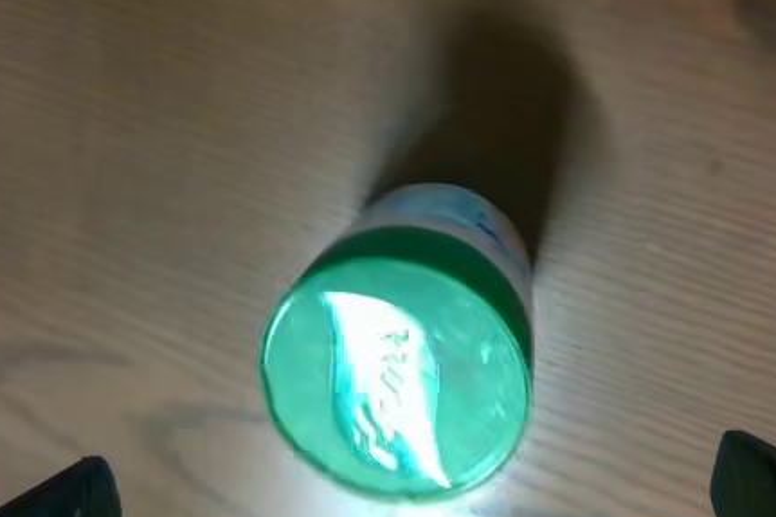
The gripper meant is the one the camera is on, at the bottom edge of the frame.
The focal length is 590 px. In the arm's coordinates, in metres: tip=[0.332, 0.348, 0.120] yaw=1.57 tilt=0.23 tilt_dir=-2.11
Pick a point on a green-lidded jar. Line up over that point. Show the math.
Green-lidded jar: at (395, 390)
Going straight down, the gripper lands at: (439, 383)
Offset right in the image ≈ -0.011 m
Offset up in the image ≈ -0.003 m
Image right, in the arm's axes = (cos(yaw), sin(yaw)) = (cos(1.57), sin(1.57)) = (0.001, 1.000)
Image up, in the arm's axes = (-sin(yaw), cos(yaw)) = (-1.000, 0.001)
Move = offset right · image right + offset up · image up = -0.011 · (0.001, 1.000) + (-0.003) · (-1.000, 0.001) = (0.003, -0.011) m
Target = tip + move = (0.332, 0.348) + (0.003, -0.011) = (0.335, 0.337) m
Distance to move = √(0.003² + (-0.011)²) = 0.011 m
Lined up to begin with (within 0.02 m)? 0.011 < 0.02, so yes
